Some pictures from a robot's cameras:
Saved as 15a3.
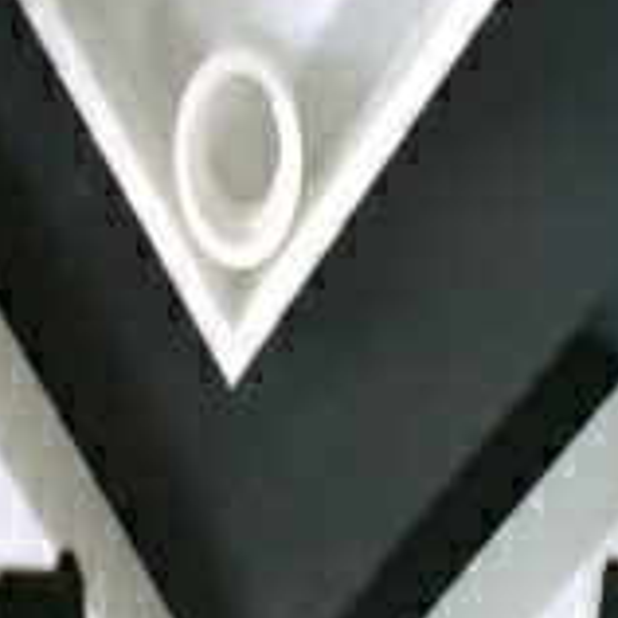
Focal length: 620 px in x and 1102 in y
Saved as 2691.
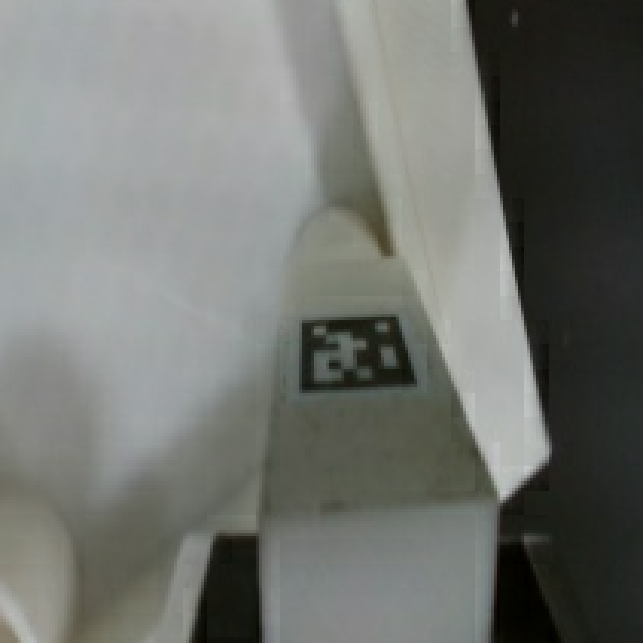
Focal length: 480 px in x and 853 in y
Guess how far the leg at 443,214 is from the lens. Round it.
5 inches.

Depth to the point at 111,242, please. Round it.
6 inches.

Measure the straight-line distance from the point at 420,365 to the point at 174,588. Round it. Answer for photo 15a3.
4 inches.

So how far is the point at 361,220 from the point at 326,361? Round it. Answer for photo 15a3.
1 inch.

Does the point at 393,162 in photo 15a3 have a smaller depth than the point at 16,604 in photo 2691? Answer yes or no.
No.

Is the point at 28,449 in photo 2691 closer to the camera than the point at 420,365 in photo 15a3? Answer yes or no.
Yes.

